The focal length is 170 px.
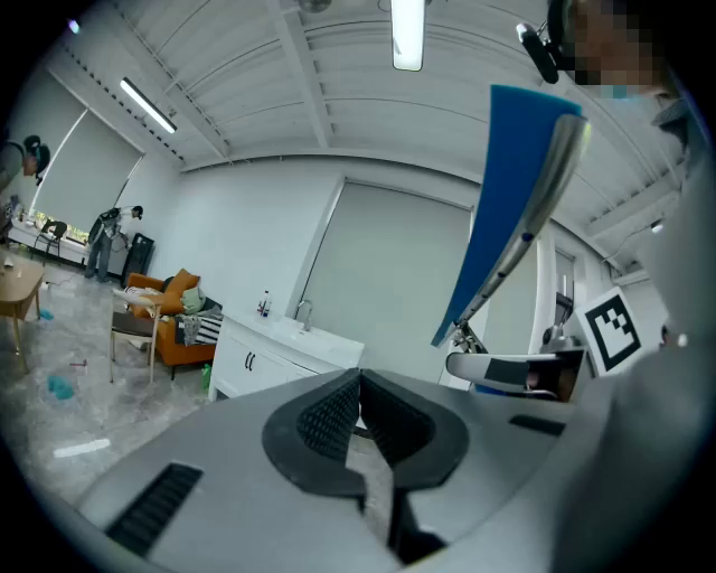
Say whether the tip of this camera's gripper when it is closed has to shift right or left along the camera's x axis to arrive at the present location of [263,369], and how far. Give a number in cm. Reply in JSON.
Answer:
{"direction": "left", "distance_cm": 63.7}

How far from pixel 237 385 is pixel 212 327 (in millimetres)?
652

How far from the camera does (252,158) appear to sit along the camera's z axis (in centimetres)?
207.7

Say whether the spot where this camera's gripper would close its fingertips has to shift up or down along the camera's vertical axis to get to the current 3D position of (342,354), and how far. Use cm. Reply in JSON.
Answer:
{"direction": "down", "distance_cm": 38.5}

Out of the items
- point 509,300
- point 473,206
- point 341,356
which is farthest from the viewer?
point 473,206

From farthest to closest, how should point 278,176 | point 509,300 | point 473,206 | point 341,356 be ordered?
point 278,176 → point 473,206 → point 509,300 → point 341,356

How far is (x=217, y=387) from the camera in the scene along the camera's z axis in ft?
3.222

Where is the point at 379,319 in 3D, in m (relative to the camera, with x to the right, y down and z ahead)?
(0.213, 0.326, 1.615)

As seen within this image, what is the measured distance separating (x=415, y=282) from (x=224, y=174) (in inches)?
136.52

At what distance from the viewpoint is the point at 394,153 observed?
152.0cm

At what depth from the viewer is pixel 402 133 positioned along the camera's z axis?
1.403 meters

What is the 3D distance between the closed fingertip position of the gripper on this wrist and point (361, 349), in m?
1.244

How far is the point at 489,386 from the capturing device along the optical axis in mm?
116

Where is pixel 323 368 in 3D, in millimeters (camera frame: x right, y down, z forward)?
(-202, 492, 935)

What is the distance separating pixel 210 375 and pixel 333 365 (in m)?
1.220

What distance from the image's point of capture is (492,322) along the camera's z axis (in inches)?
55.02

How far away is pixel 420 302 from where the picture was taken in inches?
63.04

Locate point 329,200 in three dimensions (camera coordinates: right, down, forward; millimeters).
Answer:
(-314, -945, 1738)

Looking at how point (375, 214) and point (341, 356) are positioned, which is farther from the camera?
point (375, 214)

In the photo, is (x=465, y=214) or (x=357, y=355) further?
(x=465, y=214)

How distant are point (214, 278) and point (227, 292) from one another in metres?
0.341

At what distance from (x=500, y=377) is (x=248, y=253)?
7.049 ft

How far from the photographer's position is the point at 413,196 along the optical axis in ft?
5.944

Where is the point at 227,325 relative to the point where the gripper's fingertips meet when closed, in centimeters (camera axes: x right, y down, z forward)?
(-96.6, 23.4, 93.9)

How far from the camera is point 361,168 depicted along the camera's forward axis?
1.749 meters

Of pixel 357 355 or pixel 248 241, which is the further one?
pixel 248 241

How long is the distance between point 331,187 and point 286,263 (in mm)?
993
